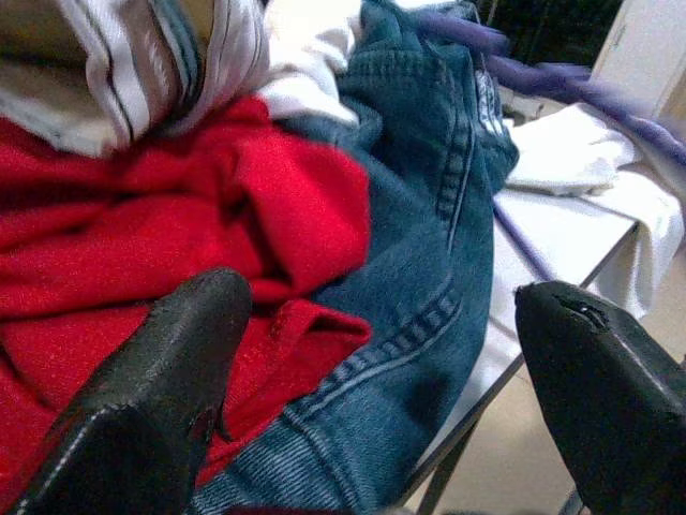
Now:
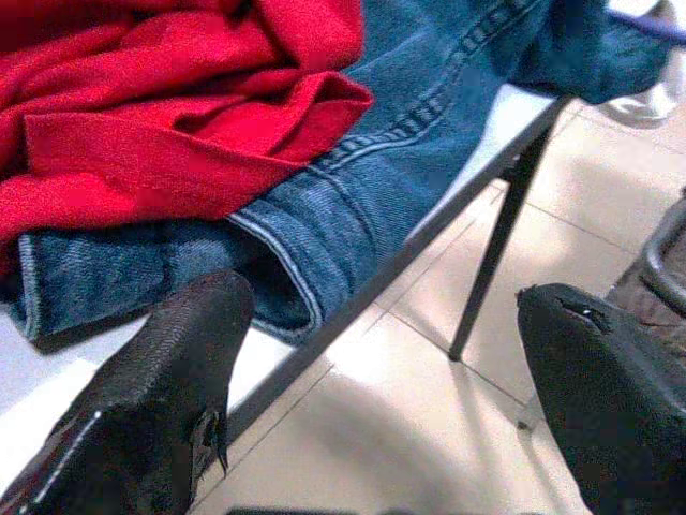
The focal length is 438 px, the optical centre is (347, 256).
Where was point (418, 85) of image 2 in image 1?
[425, 283]
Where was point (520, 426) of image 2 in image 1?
out of view
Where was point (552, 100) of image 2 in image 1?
hidden
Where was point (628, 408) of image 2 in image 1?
on the gripper
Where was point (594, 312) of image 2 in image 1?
on the gripper
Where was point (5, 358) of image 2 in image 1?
out of view
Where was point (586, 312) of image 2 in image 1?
on the gripper
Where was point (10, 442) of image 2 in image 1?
out of view
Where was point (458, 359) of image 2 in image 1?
out of view
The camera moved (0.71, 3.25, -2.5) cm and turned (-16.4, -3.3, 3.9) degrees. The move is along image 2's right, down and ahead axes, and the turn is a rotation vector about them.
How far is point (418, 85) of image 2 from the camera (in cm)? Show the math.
Same point in image 1: (425, 283)
Lens distortion: small
Without the rotation = (425, 283) rotated by (16.4, 3.3, -3.9) degrees = (451, 149)
Parallax in y = 149 − 85 = 64 px
Pixels from centre = 149 − 256 = -107 px
Depth = (focal length × move down − pixels from centre × move ahead) / parallax = (438 × 3.25 − (-107) × (-2.5)) / 64 = (1423.5 − 267.5) / 64 = 1156 / 64 = 18.1 cm
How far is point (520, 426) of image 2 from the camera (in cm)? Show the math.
Same point in image 1: out of view, so can't triangulate
Depth by eye ≈ 81.6 cm
